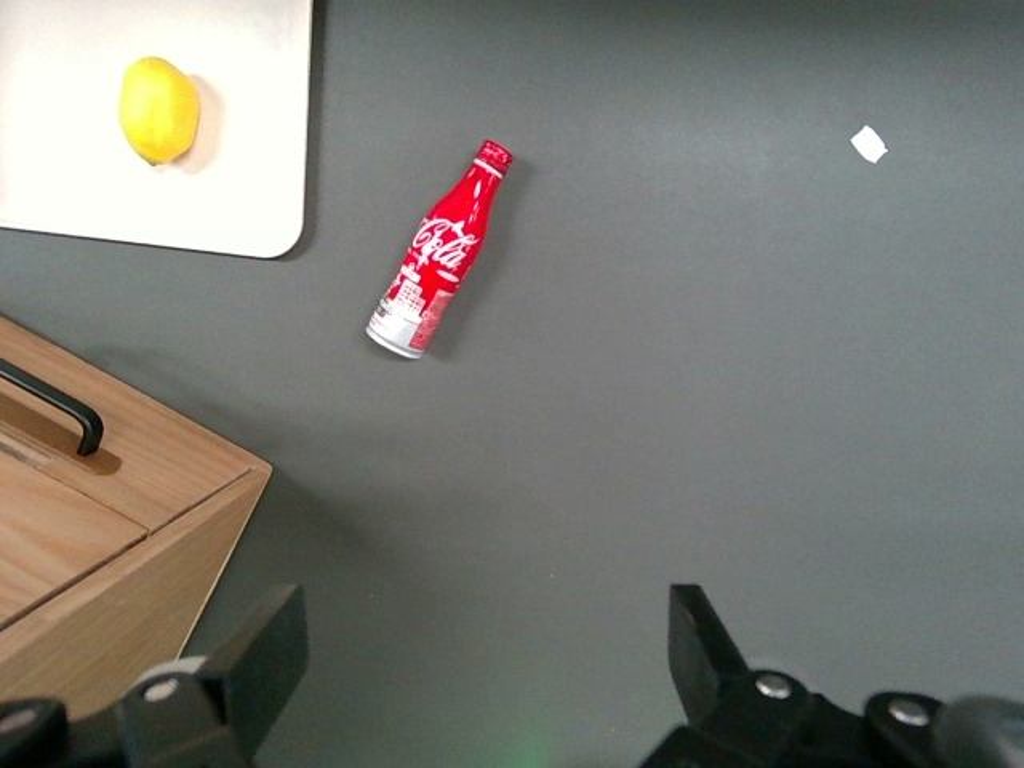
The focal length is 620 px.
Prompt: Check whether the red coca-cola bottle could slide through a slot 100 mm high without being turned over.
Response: yes

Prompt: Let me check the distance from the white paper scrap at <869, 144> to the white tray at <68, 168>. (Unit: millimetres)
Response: Straight line: 695 mm.

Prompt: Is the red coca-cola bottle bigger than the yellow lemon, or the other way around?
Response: the red coca-cola bottle

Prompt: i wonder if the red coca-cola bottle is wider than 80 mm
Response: no

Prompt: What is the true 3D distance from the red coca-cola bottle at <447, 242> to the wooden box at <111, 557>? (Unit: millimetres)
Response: I'd say 315 mm.

